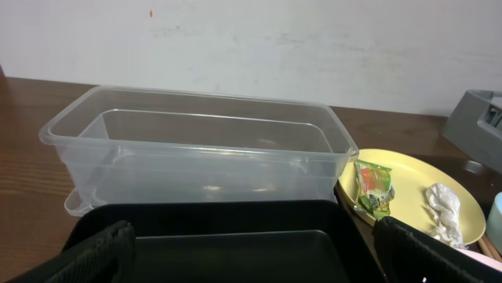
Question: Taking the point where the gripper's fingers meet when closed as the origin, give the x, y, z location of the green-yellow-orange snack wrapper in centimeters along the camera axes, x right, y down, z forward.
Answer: 17.2, 3.3, 26.0

